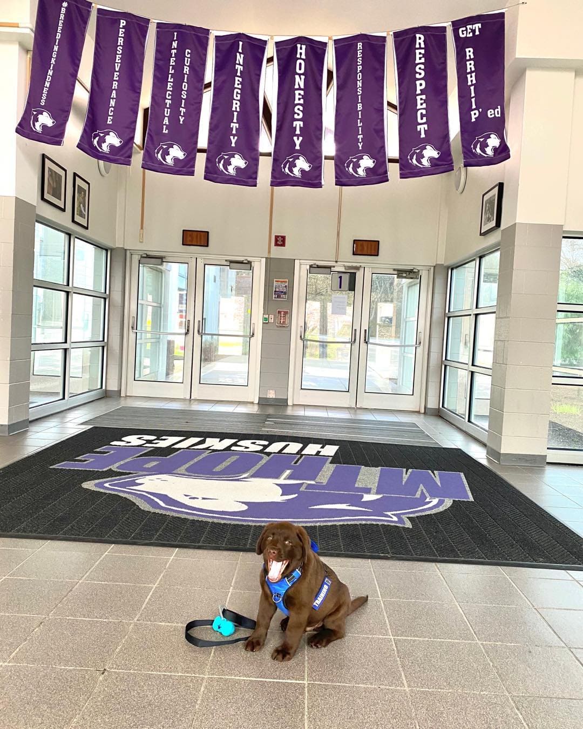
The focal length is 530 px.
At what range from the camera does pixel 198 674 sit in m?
1.65

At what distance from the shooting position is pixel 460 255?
6.71 meters

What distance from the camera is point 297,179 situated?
186 inches

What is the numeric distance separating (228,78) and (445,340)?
459 centimetres

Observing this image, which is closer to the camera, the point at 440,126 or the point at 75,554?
the point at 75,554

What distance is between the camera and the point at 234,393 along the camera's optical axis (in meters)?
7.81

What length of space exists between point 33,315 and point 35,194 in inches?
48.1

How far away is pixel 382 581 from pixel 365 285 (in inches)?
227

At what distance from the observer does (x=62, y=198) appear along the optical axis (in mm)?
5734

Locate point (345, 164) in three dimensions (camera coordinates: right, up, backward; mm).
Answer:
(474, 1761, -4684)

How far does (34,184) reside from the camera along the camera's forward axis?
16.8ft

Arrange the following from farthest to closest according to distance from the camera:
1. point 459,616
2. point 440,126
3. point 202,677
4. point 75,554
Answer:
point 440,126 → point 75,554 → point 459,616 → point 202,677

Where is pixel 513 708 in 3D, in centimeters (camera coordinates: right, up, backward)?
(66, -102, -157)

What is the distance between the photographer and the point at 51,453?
4.33 metres

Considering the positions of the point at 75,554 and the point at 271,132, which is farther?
the point at 271,132

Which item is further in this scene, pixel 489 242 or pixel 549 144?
pixel 489 242

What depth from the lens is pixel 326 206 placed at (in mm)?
7570

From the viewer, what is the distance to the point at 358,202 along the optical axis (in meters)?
7.57

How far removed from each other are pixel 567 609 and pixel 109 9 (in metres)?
5.40

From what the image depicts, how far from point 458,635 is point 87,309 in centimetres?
632

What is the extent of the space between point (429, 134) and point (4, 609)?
4.45 metres

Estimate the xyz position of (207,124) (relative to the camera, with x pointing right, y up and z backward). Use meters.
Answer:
(-1.15, 3.26, -7.21)

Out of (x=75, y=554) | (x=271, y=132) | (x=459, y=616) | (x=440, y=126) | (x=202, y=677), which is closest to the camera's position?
(x=202, y=677)
